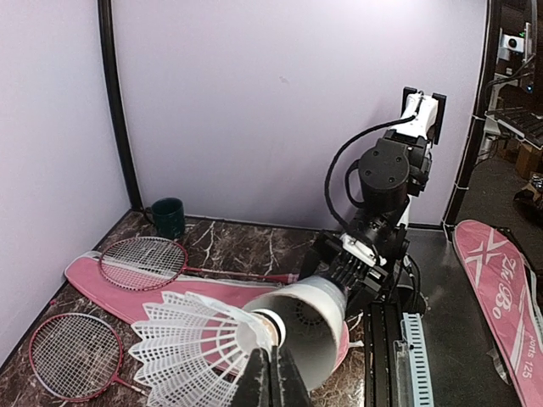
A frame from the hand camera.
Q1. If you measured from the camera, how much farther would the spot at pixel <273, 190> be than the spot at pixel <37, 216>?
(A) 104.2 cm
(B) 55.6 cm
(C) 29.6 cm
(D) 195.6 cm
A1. C

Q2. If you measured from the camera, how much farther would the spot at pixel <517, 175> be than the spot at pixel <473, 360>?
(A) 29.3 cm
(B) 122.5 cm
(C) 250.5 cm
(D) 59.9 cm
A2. C

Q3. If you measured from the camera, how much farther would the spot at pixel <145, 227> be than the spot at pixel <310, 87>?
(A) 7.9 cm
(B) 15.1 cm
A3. B

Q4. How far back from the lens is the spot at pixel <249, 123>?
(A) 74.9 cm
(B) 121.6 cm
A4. A

